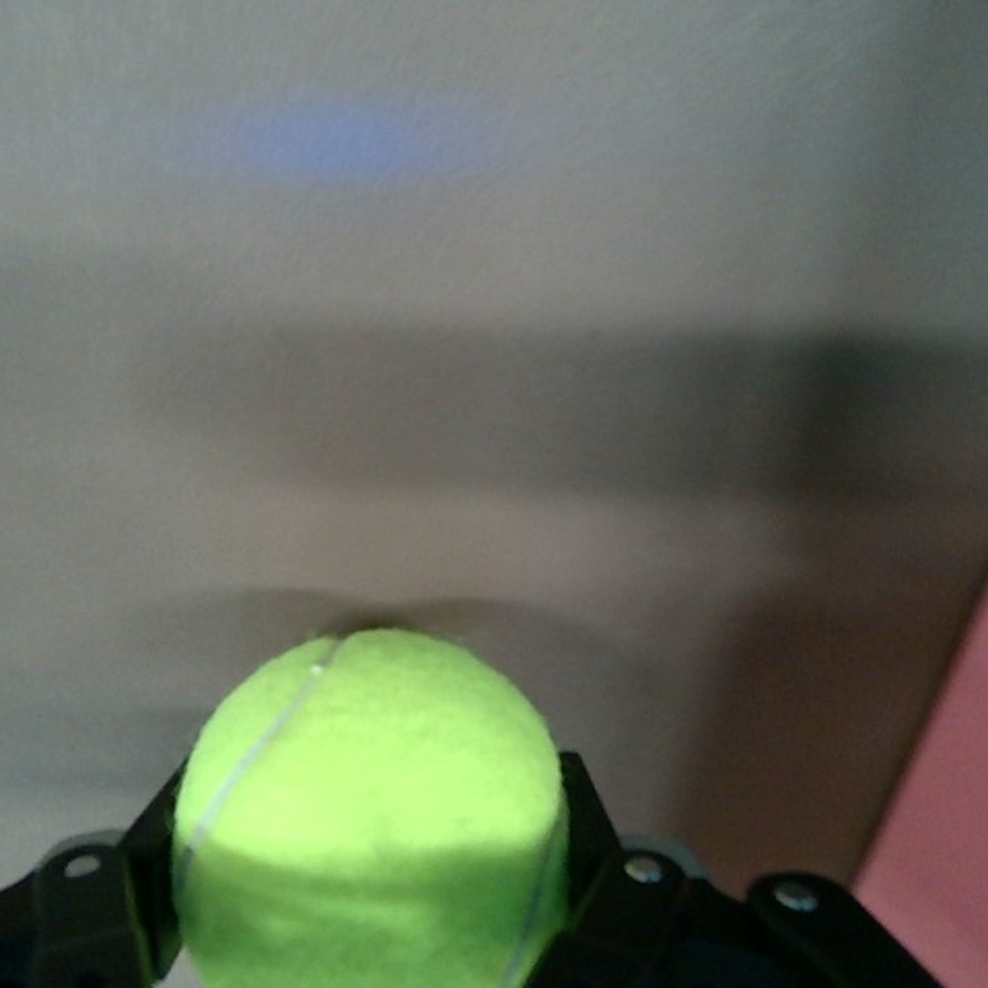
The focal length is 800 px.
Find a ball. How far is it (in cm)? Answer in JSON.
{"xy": [375, 818], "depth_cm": 10.8}
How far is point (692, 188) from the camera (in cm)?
12.8
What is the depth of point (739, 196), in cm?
12.9
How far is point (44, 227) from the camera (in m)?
0.125
